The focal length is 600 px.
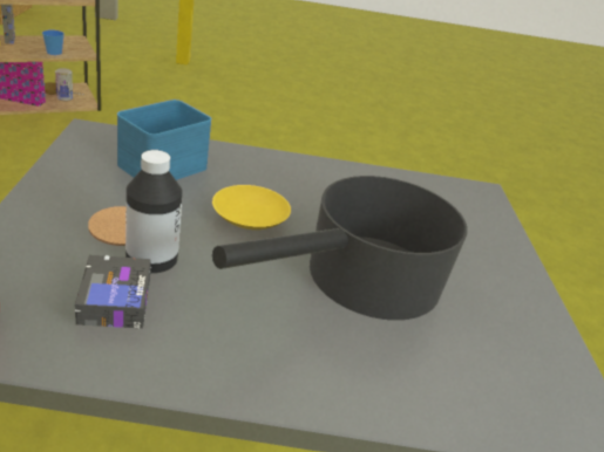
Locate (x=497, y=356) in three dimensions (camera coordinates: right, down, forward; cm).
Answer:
(21.3, 14.3, 67.1)

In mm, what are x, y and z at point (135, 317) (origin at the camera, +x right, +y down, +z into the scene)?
(-169, 94, 597)

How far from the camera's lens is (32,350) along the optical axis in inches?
21.87

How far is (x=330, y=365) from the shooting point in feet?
2.008

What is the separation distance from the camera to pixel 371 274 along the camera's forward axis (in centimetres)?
65.7

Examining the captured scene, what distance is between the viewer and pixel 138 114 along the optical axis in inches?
34.38

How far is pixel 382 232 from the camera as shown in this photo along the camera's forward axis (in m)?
0.817

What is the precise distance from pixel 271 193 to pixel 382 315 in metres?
0.257

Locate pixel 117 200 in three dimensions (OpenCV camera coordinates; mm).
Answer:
(-251, -35, 800)

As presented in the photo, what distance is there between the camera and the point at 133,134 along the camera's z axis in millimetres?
824

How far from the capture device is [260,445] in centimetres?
124.6

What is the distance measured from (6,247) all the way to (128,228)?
0.152 m

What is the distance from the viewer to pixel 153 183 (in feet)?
2.080

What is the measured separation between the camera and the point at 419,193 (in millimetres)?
774
